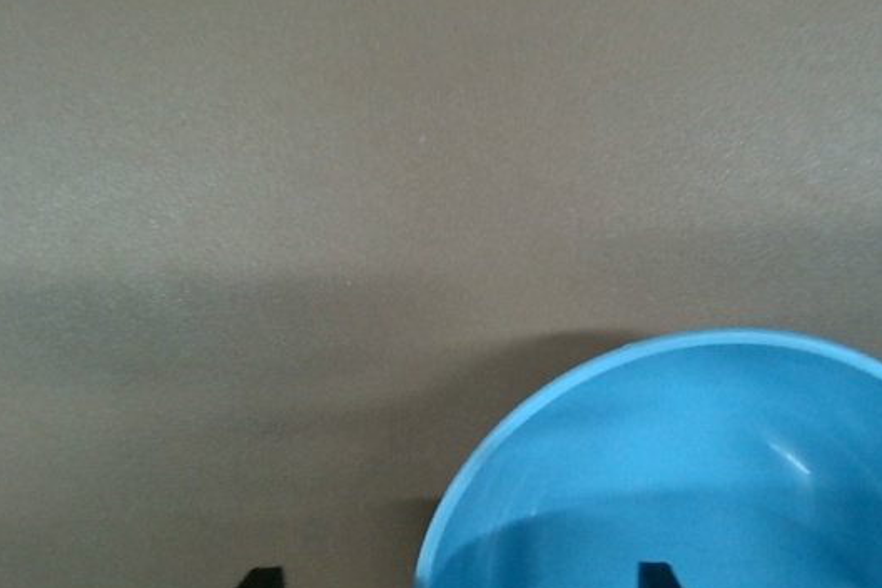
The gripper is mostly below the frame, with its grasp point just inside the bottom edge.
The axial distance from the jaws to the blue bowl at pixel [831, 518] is 0.8 cm.
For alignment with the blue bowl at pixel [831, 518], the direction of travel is right.
